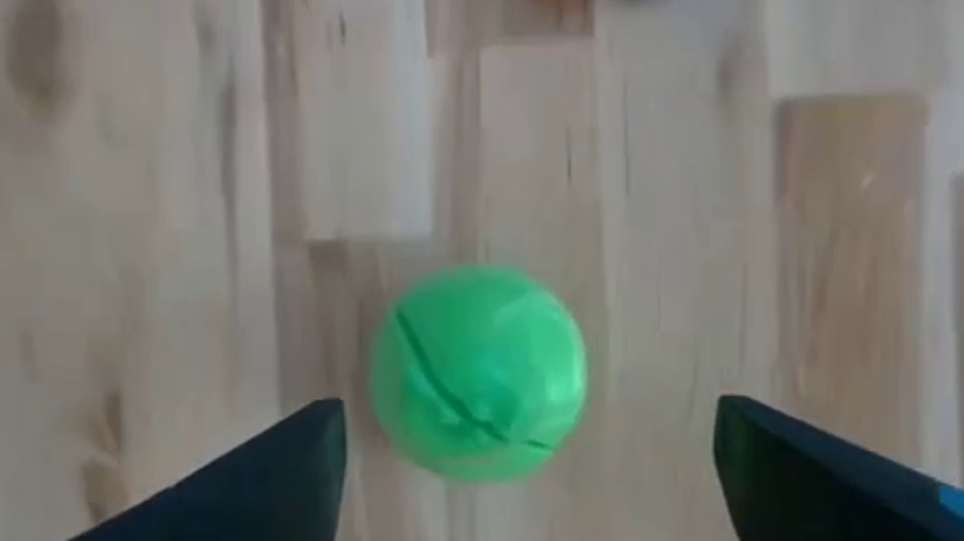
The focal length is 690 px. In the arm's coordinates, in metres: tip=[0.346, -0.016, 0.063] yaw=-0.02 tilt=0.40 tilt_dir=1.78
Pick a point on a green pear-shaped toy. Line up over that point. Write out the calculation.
Green pear-shaped toy: pixel (479, 375)
Going straight down, the gripper lands at: (537, 409)
Offset right in the image ≈ -0.011 m
Offset up in the image ≈ 0.007 m
Image right, in the arm's axes = (cos(yaw), sin(yaw)) = (cos(-0.02), sin(-0.02)) = (1.000, -0.020)
Image up, in the arm's axes = (-sin(yaw), cos(yaw)) = (0.020, 1.000)
Move = offset right × image right + offset up × image up = -0.011 × (1.000, -0.020) + 0.007 × (0.020, 1.000) = (-0.011, 0.007) m
Target = tip + move = (0.346, -0.016) + (-0.011, 0.007) = (0.335, -0.009) m
Length of the move = √((-0.011)² + 0.007²) = 0.013 m
Lined up before the move (within 0.02 m)? 0.013 < 0.02, so yes
